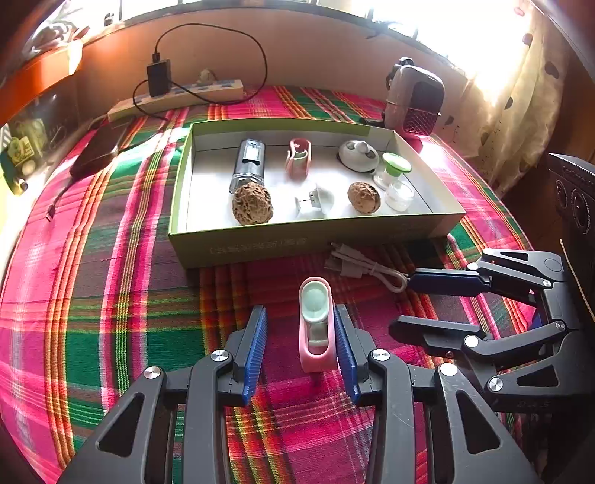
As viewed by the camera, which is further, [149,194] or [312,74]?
[312,74]

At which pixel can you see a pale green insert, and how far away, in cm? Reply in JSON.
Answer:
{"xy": [315, 323], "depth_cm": 10.9}

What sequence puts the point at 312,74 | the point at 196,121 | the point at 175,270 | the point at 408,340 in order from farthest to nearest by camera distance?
the point at 312,74
the point at 196,121
the point at 175,270
the point at 408,340

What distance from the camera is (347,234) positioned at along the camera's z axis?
149 millimetres

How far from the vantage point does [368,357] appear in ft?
0.251

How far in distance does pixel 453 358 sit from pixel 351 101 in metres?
0.512

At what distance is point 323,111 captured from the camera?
338 mm

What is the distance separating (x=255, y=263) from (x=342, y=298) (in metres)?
0.061

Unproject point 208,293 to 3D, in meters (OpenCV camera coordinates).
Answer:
(-0.054, 0.025, 0.132)

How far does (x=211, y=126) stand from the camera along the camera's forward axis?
19.2cm

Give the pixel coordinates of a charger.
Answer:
(159, 77)

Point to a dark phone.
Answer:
[100, 147]

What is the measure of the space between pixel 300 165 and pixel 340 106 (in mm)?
283

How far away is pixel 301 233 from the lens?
136mm

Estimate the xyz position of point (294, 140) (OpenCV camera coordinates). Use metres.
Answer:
(-0.003, -0.114, 0.213)

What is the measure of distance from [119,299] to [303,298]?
12.1cm

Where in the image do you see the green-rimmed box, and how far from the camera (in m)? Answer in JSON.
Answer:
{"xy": [298, 244], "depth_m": 0.145}

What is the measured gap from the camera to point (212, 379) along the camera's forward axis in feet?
0.212

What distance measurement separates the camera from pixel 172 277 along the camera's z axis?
0.133 m

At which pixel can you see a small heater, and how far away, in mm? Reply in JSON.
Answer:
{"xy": [417, 101], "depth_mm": 263}

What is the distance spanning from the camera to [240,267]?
0.477ft

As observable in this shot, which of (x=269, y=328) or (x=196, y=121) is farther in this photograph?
(x=196, y=121)
